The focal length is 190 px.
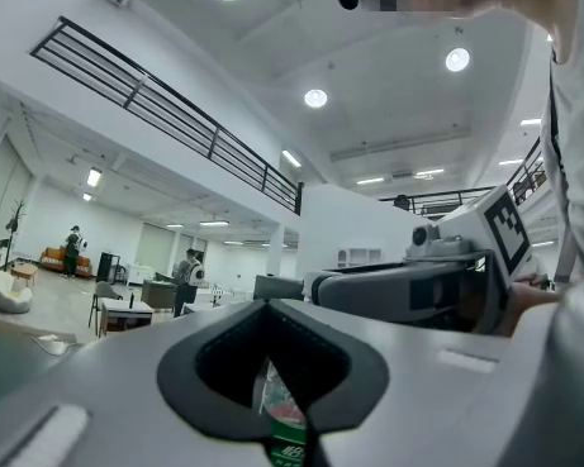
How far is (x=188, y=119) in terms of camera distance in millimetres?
2541

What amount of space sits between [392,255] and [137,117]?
5.106 meters

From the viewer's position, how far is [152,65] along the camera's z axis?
1791 mm

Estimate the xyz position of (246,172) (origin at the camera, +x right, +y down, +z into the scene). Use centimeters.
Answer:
(-95.2, -128.1, 378.7)

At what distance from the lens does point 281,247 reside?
453.1cm

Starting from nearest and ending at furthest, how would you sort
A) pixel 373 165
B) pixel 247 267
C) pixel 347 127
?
pixel 347 127
pixel 373 165
pixel 247 267

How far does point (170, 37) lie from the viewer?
1.916m

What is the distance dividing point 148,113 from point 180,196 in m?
1.927

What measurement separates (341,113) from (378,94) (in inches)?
47.54

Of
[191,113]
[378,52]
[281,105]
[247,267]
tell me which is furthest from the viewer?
[247,267]

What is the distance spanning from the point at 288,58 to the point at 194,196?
3.974 meters

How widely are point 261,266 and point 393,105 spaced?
785.1 centimetres

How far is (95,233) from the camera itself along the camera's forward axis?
4.218 meters

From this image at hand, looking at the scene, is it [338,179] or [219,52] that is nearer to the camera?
[219,52]

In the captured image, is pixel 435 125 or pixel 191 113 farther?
pixel 435 125

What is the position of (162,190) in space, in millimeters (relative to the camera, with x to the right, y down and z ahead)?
(-2599, -819, 3242)

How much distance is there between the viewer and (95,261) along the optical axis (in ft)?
14.144

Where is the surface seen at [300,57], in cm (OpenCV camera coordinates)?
(35.3, -410.4, 338.8)

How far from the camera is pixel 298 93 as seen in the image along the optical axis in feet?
14.478

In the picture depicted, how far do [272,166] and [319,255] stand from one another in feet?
8.450

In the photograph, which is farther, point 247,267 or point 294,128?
point 247,267

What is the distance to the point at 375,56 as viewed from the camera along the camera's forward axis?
3.208 metres

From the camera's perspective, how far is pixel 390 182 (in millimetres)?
8131
